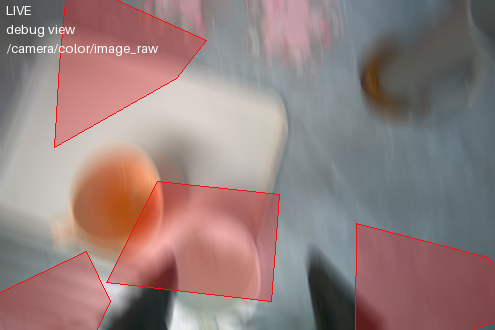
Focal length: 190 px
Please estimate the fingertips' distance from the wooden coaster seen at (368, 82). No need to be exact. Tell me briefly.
roughly 30 cm
